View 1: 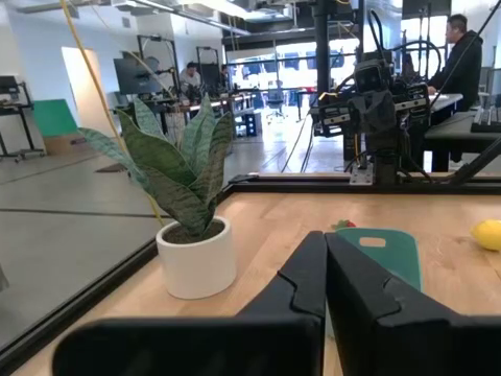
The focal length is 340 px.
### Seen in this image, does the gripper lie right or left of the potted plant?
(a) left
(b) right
b

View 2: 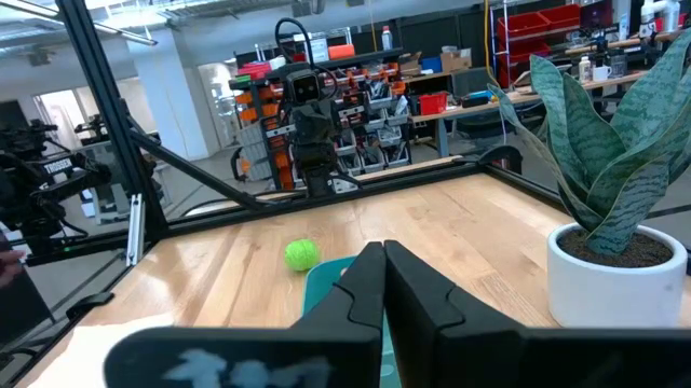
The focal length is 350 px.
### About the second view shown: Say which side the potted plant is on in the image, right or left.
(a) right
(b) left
a

